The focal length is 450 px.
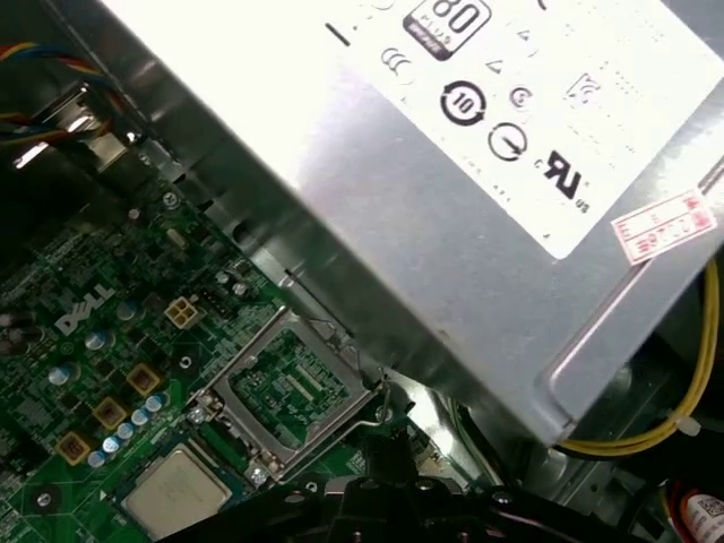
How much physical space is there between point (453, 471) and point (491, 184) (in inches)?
6.73

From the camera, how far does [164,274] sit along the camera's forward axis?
19.3cm

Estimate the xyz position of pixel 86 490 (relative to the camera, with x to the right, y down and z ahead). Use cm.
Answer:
(-11.2, 8.6, 17.9)

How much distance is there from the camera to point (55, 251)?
190mm

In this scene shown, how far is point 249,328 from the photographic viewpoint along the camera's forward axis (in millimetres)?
193

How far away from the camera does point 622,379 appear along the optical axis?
220 millimetres

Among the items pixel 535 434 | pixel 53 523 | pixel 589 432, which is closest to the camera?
pixel 535 434

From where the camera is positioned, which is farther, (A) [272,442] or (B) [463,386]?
(A) [272,442]

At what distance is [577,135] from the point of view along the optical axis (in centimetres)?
6.4

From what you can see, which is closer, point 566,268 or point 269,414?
point 566,268

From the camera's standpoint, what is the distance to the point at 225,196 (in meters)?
0.157

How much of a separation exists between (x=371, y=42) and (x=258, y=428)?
6.34 inches

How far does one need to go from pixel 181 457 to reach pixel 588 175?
0.180 m

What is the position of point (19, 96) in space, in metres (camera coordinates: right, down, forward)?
(-0.110, -0.058, 0.142)

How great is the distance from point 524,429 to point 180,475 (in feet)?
0.538

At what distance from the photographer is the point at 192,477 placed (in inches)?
7.10

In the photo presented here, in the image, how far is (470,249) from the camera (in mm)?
60

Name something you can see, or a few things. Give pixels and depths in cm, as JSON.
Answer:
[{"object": "cpu", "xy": [180, 490], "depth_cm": 18.0}, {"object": "socket", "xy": [292, 390], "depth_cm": 19.2}, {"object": "grey power supply", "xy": [453, 226], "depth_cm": 6.0}]
